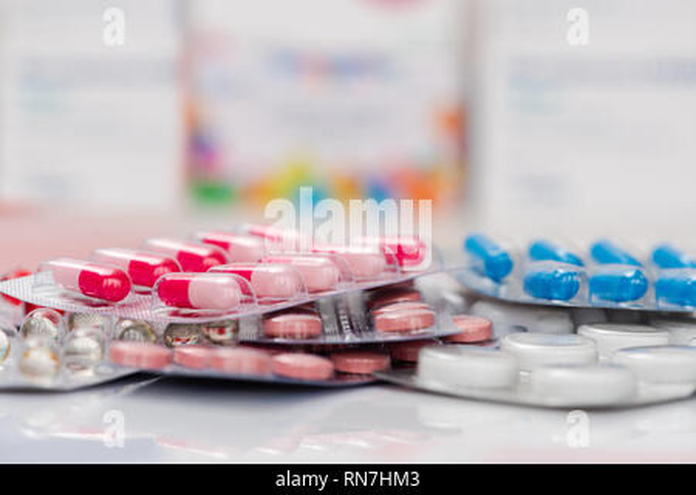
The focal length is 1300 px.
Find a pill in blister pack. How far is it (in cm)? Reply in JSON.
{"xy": [87, 279], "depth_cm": 19.8}
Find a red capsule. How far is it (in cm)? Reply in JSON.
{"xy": [136, 263], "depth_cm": 20.7}
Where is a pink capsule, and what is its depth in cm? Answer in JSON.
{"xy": [266, 279], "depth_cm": 19.3}
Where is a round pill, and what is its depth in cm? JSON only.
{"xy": [583, 384], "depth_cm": 17.3}
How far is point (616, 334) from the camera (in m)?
0.193
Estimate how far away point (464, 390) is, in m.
0.180
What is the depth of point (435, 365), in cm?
18.2
